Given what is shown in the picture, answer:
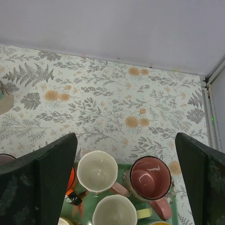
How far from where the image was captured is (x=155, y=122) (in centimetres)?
56.6

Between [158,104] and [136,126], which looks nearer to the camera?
[136,126]

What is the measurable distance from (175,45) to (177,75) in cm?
11.6

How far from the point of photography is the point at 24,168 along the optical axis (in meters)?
0.080

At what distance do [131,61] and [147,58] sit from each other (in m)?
0.063

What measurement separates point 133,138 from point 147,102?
13.7 centimetres

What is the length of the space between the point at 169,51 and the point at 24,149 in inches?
21.19

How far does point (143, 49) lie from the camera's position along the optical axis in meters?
0.624

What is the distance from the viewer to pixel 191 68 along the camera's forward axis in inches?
26.27

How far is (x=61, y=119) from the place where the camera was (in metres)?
0.550

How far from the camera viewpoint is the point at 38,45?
671 millimetres

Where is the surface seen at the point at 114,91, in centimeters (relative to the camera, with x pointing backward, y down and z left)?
(-61.1, -6.9, -0.8)

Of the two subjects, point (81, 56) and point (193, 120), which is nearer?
point (193, 120)

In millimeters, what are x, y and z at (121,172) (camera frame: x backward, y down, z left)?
(-481, 159, -25)

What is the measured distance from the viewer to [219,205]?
0.076m

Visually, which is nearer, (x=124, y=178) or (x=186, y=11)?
(x=124, y=178)

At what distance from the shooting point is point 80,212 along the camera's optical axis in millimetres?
432

